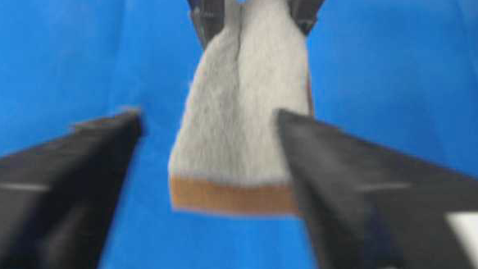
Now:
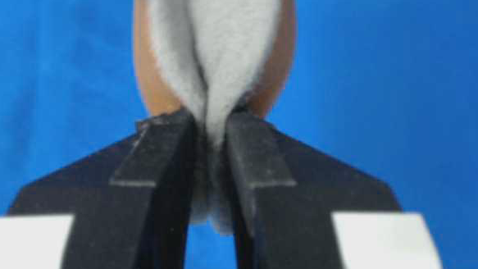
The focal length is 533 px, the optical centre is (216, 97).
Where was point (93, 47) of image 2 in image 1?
[148, 129]
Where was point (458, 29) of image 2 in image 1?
[434, 124]
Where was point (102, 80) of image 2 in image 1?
[154, 154]
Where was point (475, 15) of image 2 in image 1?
[447, 115]
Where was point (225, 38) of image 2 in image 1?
[261, 82]
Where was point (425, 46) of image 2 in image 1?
[408, 136]
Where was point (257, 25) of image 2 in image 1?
[280, 74]
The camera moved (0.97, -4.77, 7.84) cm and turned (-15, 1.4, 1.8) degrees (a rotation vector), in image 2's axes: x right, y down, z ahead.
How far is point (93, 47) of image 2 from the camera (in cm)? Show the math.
Same point in image 1: (148, 129)
Lens distortion: small
Corrected for the turn = (148, 129) rotated by (15, -1.4, -1.8) degrees = (132, -10)
Shift in y = -10 - 47 = -57 px
Pixels from centre = -10 - 97 = -107 px
Depth = (focal length * move down - pixels from centre * move ahead) / shift = (533 * (-4.77) - (-107) * 7.84) / (-57) = (-2542.41 - (-838.88)) / (-57) = -1703.53 / (-57) = 29.9 cm
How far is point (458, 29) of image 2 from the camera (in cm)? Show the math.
Same point in image 1: (434, 124)
Lens distortion: small
Corrected for the turn = (434, 124) rotated by (15, -1.4, -1.8) degrees = (422, -24)
Shift in y = -24 - 29 = -53 px
Pixels from centre = -24 - 97 = -121 px
Depth = (focal length * move down - pixels from centre * move ahead) / shift = (533 * (-4.77) - (-121) * 7.84) / (-53) = (-2542.41 - (-948.64)) / (-53) = -1593.77 / (-53) = 30.1 cm
